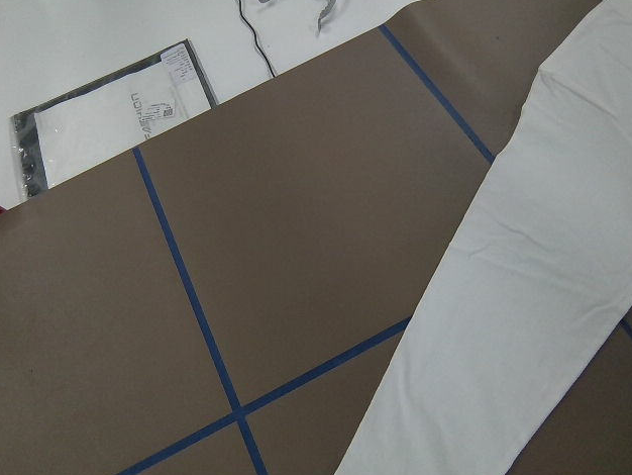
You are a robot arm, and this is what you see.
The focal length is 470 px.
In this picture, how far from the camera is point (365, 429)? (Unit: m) 0.478
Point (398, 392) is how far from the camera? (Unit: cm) 48.8
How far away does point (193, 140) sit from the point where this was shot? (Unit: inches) 25.9
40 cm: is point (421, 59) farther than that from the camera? Yes.
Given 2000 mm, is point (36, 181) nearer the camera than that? Yes.
